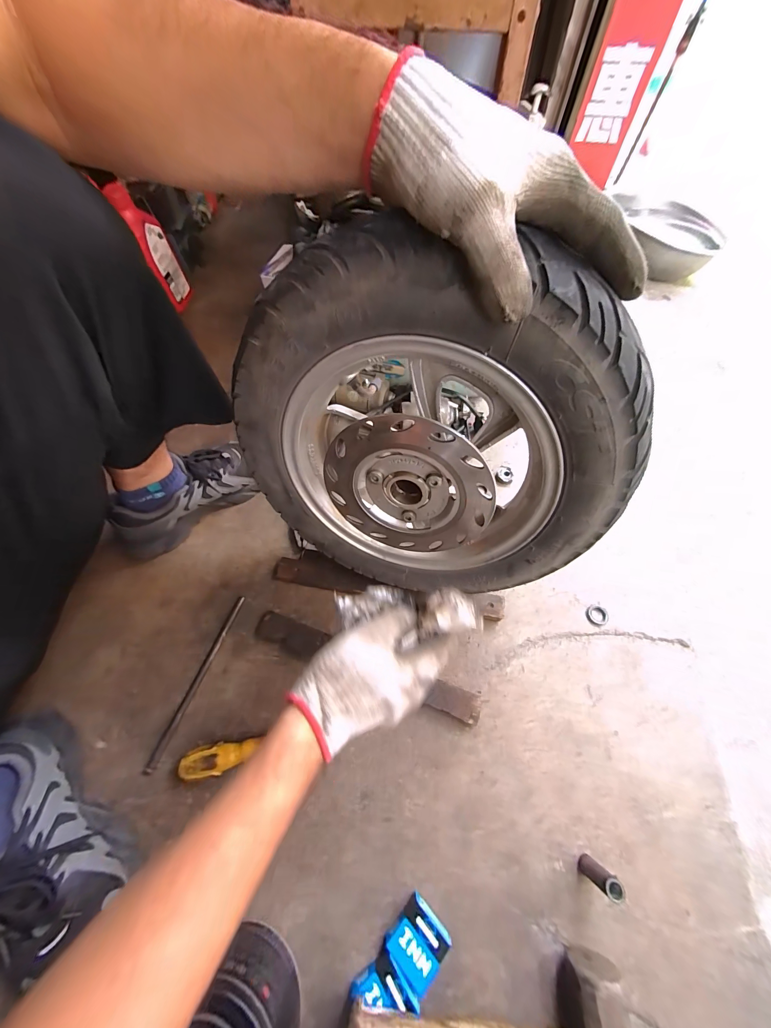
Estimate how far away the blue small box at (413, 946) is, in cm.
33.1
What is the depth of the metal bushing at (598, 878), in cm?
33.6
